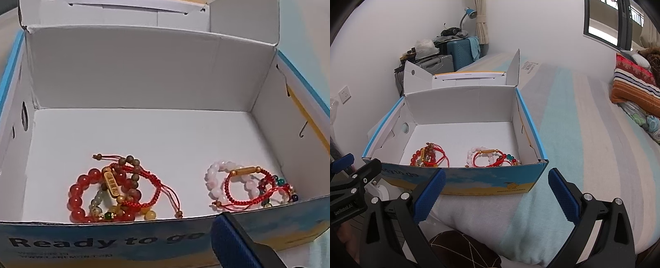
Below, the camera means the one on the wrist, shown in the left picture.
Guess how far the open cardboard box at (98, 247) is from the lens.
approximately 16.9 centimeters
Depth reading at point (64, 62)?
approximately 31.7 centimeters
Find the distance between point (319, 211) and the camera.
approximately 22.1 centimeters
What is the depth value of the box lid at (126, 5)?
approximately 51.7 centimeters
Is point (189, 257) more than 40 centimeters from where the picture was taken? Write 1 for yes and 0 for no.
0
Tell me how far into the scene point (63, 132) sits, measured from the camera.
approximately 33.6 centimeters
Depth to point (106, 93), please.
approximately 36.4 centimeters
